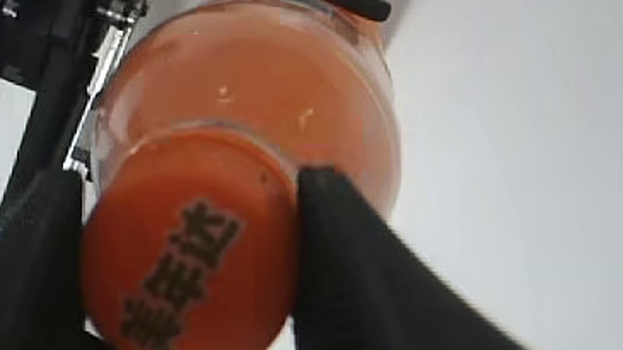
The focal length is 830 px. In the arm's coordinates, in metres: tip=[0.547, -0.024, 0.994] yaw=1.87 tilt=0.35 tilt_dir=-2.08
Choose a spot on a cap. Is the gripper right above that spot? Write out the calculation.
Cap: at (183, 275)
Spot straight below the gripper: (193, 235)
Error right in the picture: about 0.004 m
Error up in the picture: about 0.002 m
Picture right, in the arm's axes = (cos(yaw), sin(yaw)) = (cos(1.87), sin(1.87)) = (-0.295, 0.956)
Picture up, in the arm's axes = (-sin(yaw), cos(yaw)) = (-0.956, -0.295)
Move = error right * picture right + error up * picture up = 0.004 * (-0.295, 0.956) + 0.002 * (-0.956, -0.295) = (-0.003, 0.003) m
Goal = tip + move = (0.547, -0.024) + (-0.003, 0.003) = (0.544, -0.021) m
Distance to move = sqrt((-0.003)^2 + 0.003^2) = 0.004 m
Lined up (within 0.02 m)? 0.004 < 0.02, so yes
